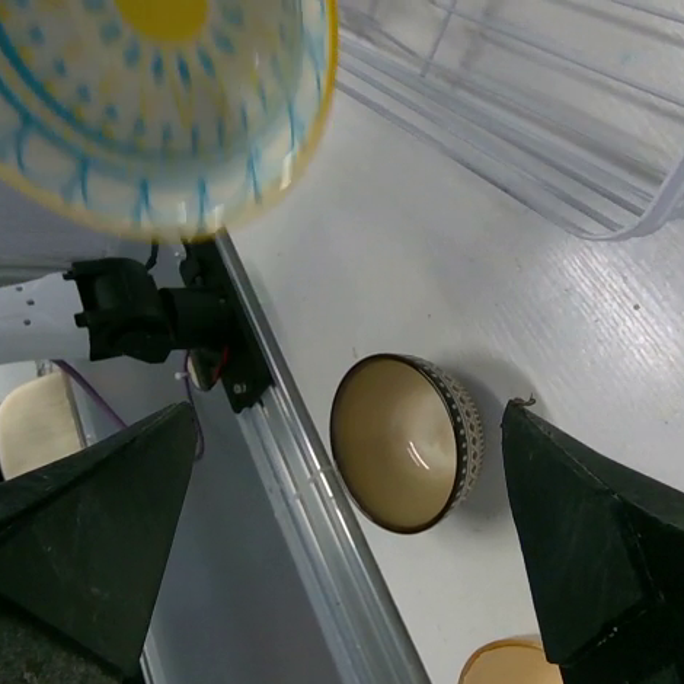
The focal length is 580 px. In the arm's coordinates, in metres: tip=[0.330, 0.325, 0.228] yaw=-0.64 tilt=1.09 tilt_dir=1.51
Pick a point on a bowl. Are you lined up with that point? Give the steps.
Bowl: at (405, 425)
Where the gripper would land if lowered vertically: (660, 373)
Gap right in the image ≈ -0.166 m
Gap up in the image ≈ -0.046 m
Image right, in the arm's axes = (cos(yaw), sin(yaw)) = (cos(-0.64), sin(-0.64)) = (0.802, -0.597)
Image up, in the arm's axes = (-sin(yaw), cos(yaw)) = (0.597, 0.802)
Move = gap right × image right + gap up × image up = -0.166 × (0.802, -0.597) + (-0.046) × (0.597, 0.802) = (-0.161, 0.062) m
New position = tip + move = (0.330, 0.325) + (-0.161, 0.062) = (0.169, 0.387) m
Length of the move = √((-0.161)² + 0.062²) = 0.173 m
Lined up (within 0.02 m)? 0.173 ≥ 0.02, so no
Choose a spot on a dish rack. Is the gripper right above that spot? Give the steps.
Dish rack: at (609, 112)
Where the gripper would land if lowered vertically: (660, 373)
Gap right in the image ≈ -0.026 m
Gap up in the image ≈ 0.139 m
Image right, in the arm's axes = (cos(yaw), sin(yaw)) = (cos(-0.64), sin(-0.64)) = (0.802, -0.597)
Image up, in the arm's axes = (-sin(yaw), cos(yaw)) = (0.597, 0.802)
Move = gap right × image right + gap up × image up = -0.026 × (0.802, -0.597) + 0.139 × (0.597, 0.802) = (0.062, 0.127) m
New position = tip + move = (0.330, 0.325) + (0.062, 0.127) = (0.392, 0.452) m
Length of the move = √(0.062² + 0.127²) = 0.141 m
Lined up (within 0.02 m)? 0.141 ≥ 0.02, so no
